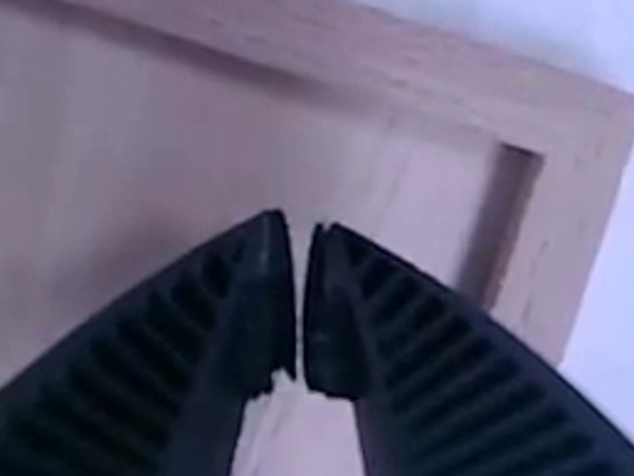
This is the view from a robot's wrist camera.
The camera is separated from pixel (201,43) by 133 millimetres.
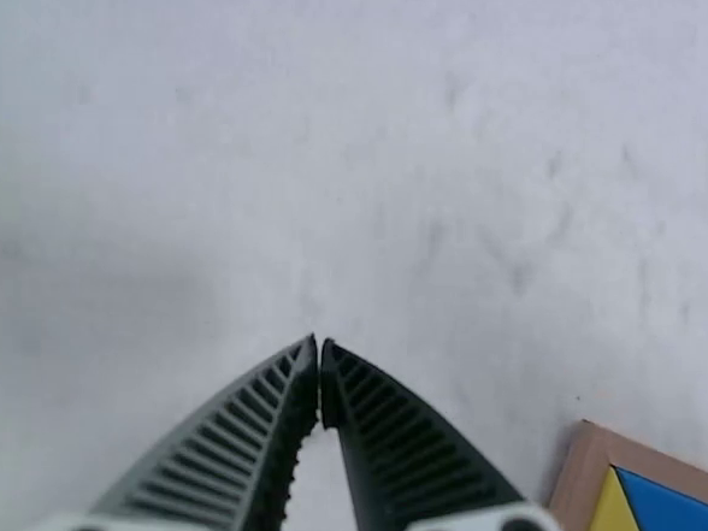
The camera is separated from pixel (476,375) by 177 millimetres.
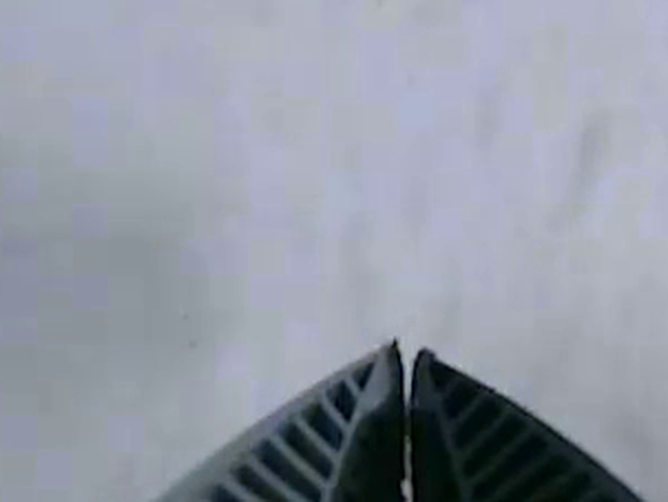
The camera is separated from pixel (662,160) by 173 millimetres.
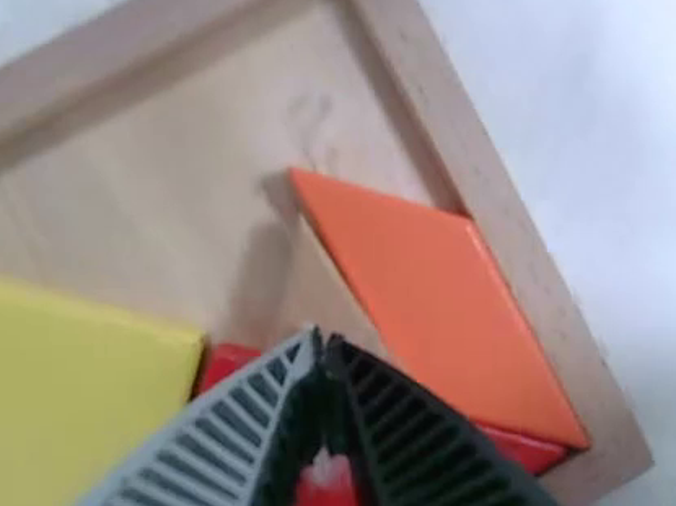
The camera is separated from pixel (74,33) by 125 millimetres.
